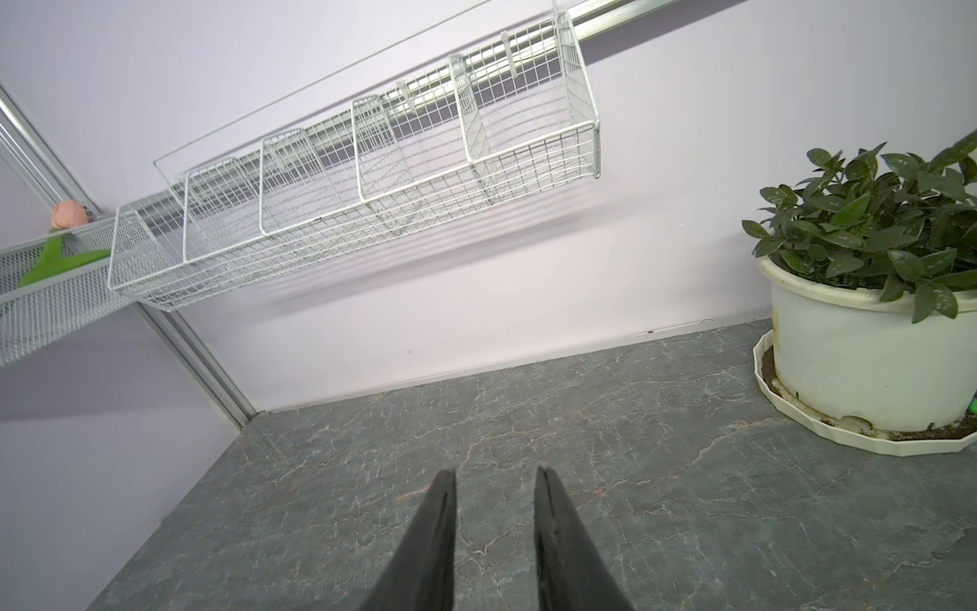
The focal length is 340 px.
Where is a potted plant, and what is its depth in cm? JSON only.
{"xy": [866, 247], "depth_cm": 24.0}
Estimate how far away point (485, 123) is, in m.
0.433
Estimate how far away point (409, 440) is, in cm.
48.8
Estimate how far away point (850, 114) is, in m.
0.395
